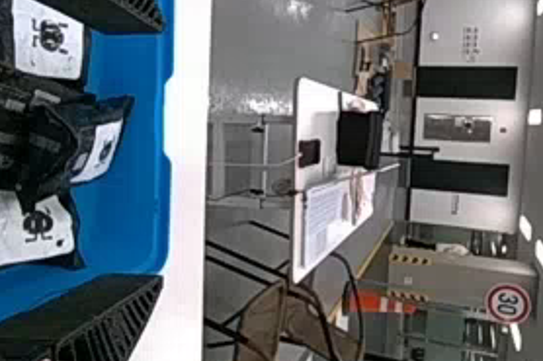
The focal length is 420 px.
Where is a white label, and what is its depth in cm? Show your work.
Position in the image: (49, 45)
Edges: (14, 36), (83, 36)
Size in pixels = 83 - 14 = 69 px
True size ≈ 5.3 cm
Depth = focal length × true size / size in pixels = 420 × 5.3 / 69 = 32.3 cm
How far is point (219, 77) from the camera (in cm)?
215.0
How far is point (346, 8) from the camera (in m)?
4.239
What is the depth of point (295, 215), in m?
1.184
